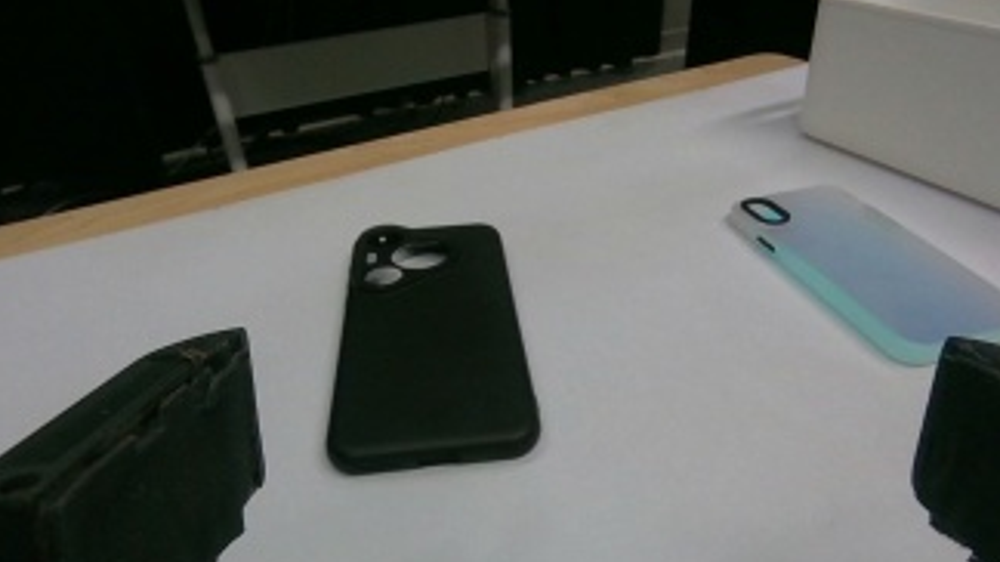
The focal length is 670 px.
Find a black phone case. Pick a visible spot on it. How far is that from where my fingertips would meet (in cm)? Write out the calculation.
Where the fingertips would meet: at (581, 379), depth ≈ 11.4 cm
Black phone case: at (433, 341), depth ≈ 28.3 cm
Ahead = object depth - fingertip depth = 28.3 - 11.4 = 16.9 cm
Right of the fingertips ≈ -4.8 cm
Down from the fingertips ≈ -0.5 cm
Total distance = √(ahead² + right² + down²) = √(16.9² + (-4.8)² + (-0.5)²) = 17.6 cm
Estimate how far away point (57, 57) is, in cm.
143.5
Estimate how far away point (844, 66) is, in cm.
43.1
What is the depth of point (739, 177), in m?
0.431
